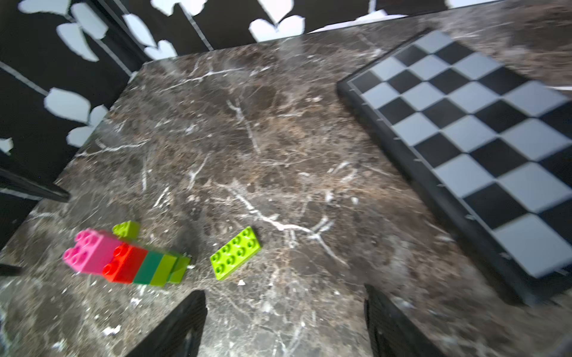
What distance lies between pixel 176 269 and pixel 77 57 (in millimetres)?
694

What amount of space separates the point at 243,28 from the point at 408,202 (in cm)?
52.7

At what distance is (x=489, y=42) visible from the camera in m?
0.27

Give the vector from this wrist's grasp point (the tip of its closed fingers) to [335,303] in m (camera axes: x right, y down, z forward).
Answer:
(0.052, 0.061, 0.106)

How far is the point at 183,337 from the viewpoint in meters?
0.07

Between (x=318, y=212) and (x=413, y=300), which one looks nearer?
(x=413, y=300)

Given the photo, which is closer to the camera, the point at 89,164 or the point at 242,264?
the point at 242,264

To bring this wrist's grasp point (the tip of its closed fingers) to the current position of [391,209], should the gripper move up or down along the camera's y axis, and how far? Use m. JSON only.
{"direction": "up", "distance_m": 0.024}

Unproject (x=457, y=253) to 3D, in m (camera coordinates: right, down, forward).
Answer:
(0.161, 0.060, 0.185)

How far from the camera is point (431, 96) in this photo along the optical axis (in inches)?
9.01

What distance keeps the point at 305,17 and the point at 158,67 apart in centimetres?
46.9

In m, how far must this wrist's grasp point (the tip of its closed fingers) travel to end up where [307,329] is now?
0.14

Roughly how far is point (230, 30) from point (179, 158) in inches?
13.84

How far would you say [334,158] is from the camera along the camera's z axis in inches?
10.71

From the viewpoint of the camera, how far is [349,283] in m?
0.20

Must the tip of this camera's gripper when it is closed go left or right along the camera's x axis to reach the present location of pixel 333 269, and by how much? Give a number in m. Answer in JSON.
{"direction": "right", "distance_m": 0.052}

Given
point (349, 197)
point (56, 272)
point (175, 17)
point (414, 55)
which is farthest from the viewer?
point (175, 17)

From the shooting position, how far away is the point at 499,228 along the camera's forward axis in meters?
0.16

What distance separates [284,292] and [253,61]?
1.426 ft

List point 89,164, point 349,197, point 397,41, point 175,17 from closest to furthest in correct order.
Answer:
1. point 349,197
2. point 397,41
3. point 89,164
4. point 175,17

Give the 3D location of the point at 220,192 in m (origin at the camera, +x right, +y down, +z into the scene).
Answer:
(-0.098, 0.014, 0.314)

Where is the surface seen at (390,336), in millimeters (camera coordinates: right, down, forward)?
(39, 51, 72)

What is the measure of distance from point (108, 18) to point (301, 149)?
2.495ft

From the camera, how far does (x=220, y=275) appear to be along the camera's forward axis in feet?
0.81

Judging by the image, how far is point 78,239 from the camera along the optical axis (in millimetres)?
189

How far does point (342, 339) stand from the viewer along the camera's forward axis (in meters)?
0.19
